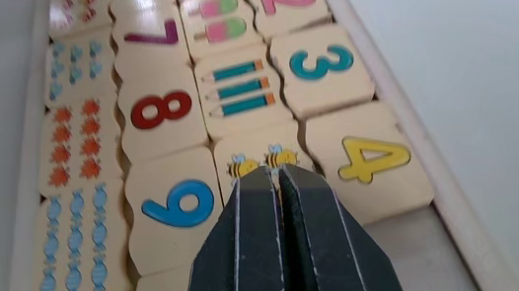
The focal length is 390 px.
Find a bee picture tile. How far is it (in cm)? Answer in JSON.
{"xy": [172, 190], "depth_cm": 11.5}
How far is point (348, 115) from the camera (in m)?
0.118
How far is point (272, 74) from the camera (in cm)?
13.2
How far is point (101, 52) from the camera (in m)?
0.152
